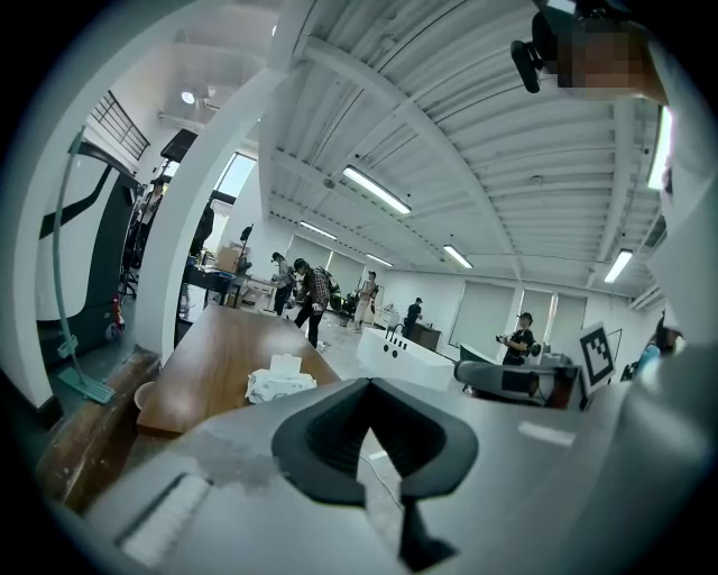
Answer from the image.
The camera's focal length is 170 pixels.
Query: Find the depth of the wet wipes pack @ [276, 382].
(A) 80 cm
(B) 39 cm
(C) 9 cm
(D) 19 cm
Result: (B)
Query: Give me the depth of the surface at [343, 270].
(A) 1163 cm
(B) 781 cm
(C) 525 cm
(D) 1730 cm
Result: (C)
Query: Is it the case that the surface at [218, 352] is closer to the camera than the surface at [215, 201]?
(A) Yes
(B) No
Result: (A)
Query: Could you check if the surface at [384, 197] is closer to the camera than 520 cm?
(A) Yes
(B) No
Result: (A)
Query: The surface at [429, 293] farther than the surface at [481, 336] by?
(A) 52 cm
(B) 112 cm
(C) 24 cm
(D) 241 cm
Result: (B)
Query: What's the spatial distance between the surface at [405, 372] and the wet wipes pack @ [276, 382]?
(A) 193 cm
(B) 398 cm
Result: (A)
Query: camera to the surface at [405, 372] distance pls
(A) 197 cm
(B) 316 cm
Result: (A)
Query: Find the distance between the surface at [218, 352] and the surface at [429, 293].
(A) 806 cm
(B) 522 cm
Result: (B)
